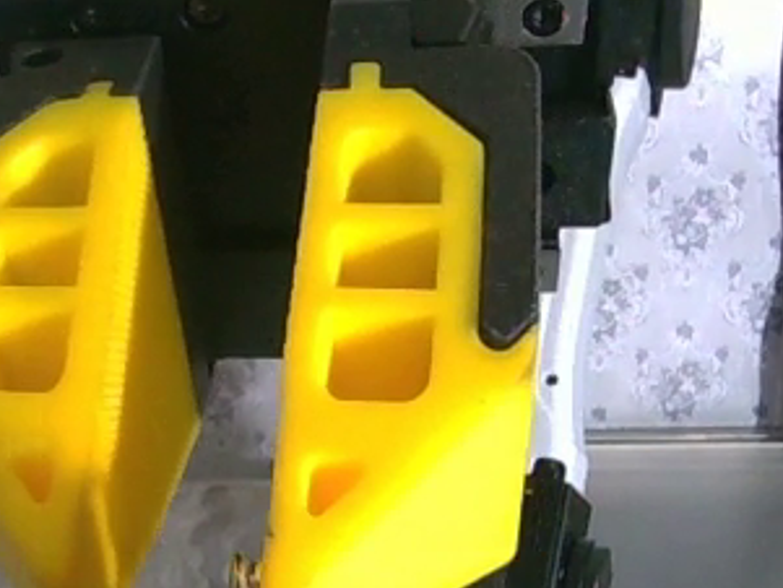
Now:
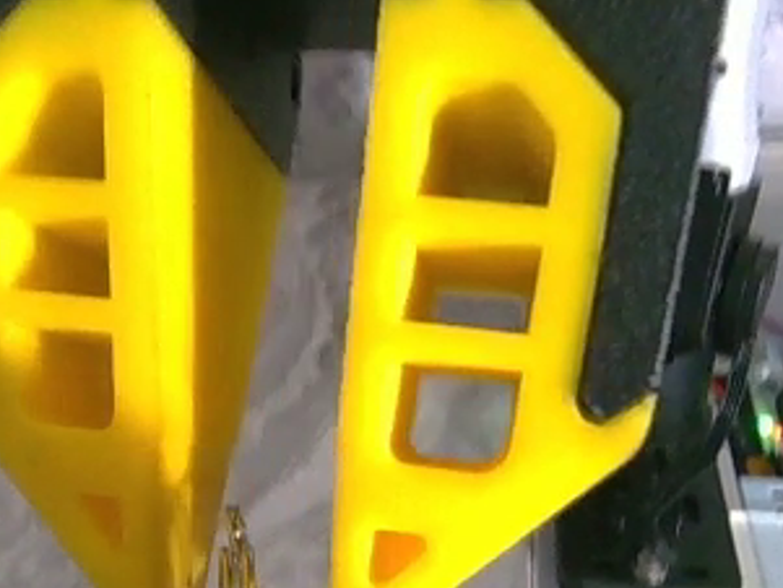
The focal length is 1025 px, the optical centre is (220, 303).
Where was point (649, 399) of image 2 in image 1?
moved
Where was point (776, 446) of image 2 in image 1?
out of view
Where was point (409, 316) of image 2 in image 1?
moved
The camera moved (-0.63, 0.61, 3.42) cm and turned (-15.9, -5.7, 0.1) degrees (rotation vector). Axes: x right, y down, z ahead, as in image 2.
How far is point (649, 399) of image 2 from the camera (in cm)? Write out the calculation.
In image 1: it moved, so can't triangulate
Estimated depth ≈ 8.4 cm
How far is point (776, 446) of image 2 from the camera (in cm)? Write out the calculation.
In image 1: out of view, so can't triangulate
Estimated depth ≈ 47.0 cm
